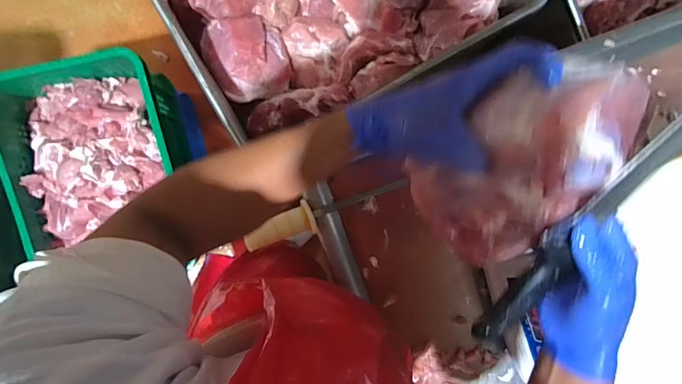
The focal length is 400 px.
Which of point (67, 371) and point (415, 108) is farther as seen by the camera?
point (415, 108)

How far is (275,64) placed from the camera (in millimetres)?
823

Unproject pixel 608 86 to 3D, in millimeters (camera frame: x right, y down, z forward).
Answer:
(192, -75, 301)

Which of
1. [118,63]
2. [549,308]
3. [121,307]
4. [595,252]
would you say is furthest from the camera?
[118,63]

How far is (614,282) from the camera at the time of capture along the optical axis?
0.318m

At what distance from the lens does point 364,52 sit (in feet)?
2.773

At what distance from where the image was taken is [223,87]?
83.0cm

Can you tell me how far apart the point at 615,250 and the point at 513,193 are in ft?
0.317

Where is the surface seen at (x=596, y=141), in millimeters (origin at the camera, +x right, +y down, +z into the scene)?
(182, -35, 295)

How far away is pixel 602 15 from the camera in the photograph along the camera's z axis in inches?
39.42

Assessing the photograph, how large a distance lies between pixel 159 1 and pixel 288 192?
55.8cm

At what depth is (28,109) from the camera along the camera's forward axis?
953 mm

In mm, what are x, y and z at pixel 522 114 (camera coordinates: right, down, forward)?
(138, -59, 315)

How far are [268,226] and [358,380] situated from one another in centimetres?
29.7

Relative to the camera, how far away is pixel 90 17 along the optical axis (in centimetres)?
130.6

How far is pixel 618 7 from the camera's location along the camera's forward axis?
99.3cm

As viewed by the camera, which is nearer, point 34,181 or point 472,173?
point 472,173

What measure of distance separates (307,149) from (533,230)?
0.200m

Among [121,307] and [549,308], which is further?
[549,308]

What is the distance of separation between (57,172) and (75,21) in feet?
2.186

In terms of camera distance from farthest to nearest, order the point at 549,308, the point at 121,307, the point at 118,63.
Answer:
1. the point at 118,63
2. the point at 549,308
3. the point at 121,307

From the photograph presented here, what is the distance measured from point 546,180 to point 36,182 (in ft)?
3.427

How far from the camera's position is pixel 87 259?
0.246 metres
